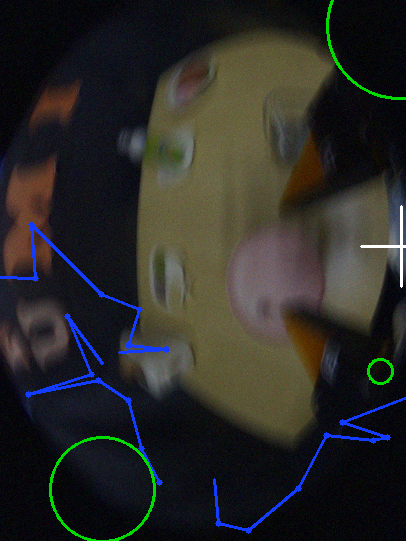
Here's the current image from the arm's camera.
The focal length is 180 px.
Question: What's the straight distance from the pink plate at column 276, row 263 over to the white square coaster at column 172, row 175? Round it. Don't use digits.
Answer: Fourteen inches

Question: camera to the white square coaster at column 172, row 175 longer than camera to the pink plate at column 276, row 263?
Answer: Yep

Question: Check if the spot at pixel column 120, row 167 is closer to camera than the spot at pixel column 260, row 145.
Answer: Nope

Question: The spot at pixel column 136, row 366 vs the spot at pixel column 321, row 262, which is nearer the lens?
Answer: The spot at pixel column 321, row 262

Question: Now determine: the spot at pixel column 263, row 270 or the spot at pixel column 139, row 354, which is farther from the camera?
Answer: The spot at pixel column 139, row 354

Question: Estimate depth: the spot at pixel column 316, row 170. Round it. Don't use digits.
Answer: Three inches

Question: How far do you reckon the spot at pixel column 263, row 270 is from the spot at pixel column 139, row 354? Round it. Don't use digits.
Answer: Fifteen inches

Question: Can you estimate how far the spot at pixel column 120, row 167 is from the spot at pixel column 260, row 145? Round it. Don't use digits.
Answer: Twenty-one inches

